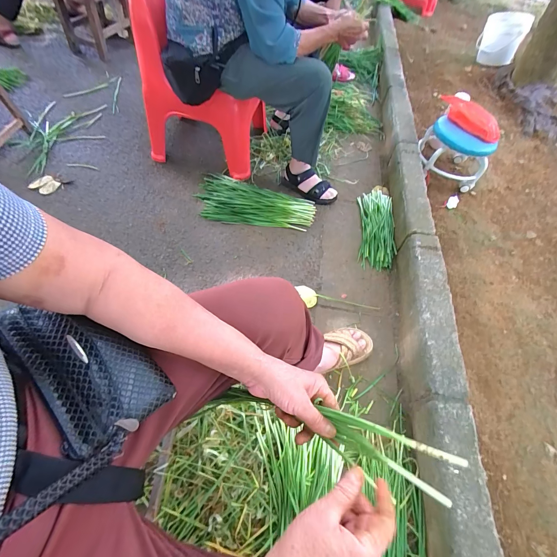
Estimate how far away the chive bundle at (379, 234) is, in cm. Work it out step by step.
Opposite edges: (376, 187), (377, 270)
Physical size ≈ 30.1 cm
Size in pixels = √((377 − 376)² + (270 − 187)²) = 83 px
Focal length ≈ 300 px
Distance = focal length × physical size ÷ size in pixels = 300 × 30.1 ÷ 83 = 108.8 cm
